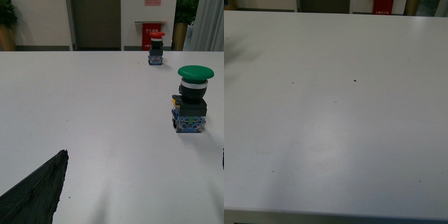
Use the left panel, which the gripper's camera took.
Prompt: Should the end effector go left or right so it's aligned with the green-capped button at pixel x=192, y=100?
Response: Right.

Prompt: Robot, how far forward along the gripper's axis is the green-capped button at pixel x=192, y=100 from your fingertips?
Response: It's 121mm.

